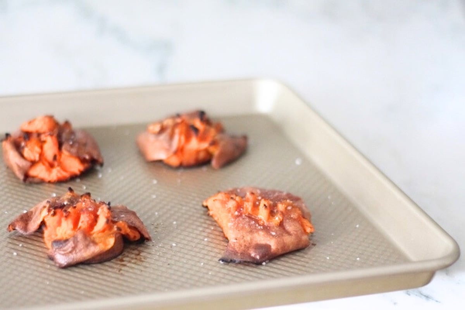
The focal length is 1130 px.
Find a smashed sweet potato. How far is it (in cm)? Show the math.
Position in the image: (81, 228)
Opposite edges: (11, 223), (148, 235)
Span in pixels = √((148 − 11)² + (235 − 223)²) = 138 px
True span ≈ 9.0 cm
Depth = focal length × true span ÷ span in pixels = 1130 × 9.0 ÷ 138 = 73.7 cm
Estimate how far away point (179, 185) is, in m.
0.841
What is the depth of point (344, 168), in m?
0.846
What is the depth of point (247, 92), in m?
0.969
